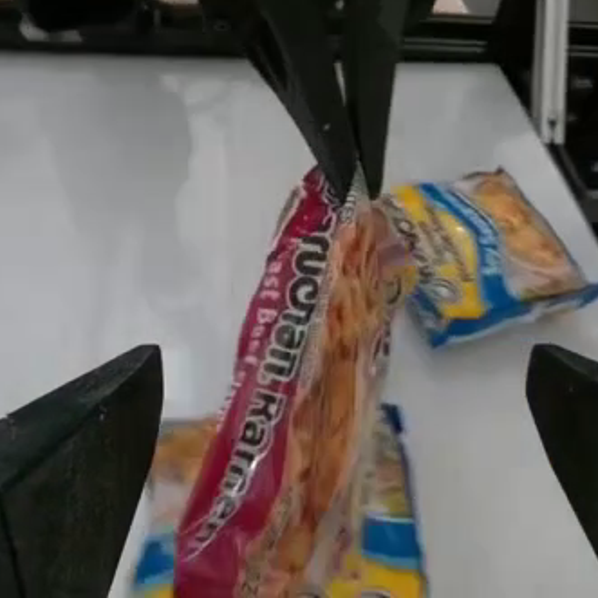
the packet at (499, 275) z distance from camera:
13.4 in
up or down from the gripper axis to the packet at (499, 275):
Down
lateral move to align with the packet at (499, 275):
Right by 4.3 in
